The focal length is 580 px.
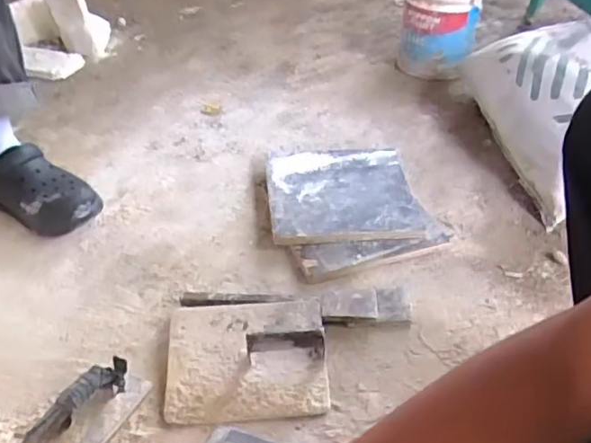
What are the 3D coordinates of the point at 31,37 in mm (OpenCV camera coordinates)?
(-609, -423, 1441)

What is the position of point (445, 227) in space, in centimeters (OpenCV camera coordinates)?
(25.6, 1.2, 97.1)

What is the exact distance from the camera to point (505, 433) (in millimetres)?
338

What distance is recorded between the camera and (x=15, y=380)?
767 millimetres

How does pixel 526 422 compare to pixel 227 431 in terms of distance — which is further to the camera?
pixel 227 431

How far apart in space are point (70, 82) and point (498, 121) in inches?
35.54

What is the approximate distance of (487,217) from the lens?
3.294 ft

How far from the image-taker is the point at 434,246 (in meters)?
0.941

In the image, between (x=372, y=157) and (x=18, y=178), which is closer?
(x=18, y=178)

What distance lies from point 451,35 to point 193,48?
0.619m

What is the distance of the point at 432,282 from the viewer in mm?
893

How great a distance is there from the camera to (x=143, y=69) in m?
1.370

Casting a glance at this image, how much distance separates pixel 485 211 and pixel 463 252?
4.80 inches

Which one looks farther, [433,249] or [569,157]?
[433,249]

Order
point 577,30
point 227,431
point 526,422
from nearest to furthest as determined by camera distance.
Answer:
point 526,422
point 227,431
point 577,30

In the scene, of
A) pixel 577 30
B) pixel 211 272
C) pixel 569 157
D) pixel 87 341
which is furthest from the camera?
pixel 577 30

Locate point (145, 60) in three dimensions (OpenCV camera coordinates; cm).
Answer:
(-34.2, -36.7, 140.7)

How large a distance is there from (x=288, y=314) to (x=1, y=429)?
1.222 ft

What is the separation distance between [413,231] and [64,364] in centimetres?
55.3

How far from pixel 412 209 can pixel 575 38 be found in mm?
450

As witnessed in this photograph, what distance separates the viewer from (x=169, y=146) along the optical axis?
113.6 cm

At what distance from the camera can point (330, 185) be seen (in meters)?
1.016

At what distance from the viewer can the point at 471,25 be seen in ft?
4.459
